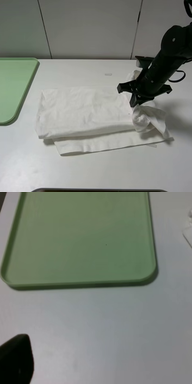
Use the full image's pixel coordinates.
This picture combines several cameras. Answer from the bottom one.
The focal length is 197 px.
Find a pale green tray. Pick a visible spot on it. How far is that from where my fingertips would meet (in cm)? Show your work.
Where the fingertips would meet: at (129, 346), depth: about 11.7 cm
Pale green tray: at (78, 236), depth: about 37.7 cm
Ahead = object depth - fingertip depth = 37.7 - 11.7 = 26.0 cm
Right of the fingertips: about -8.5 cm
Down from the fingertips: about -12.1 cm
Distance = sqrt(ahead^2 + right^2 + down^2) = sqrt(26.0^2 + (-8.5)^2 + (-12.1)^2) = 29.9 cm
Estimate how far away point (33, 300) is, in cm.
32.9
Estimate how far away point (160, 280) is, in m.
0.333
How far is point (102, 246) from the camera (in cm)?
36.4
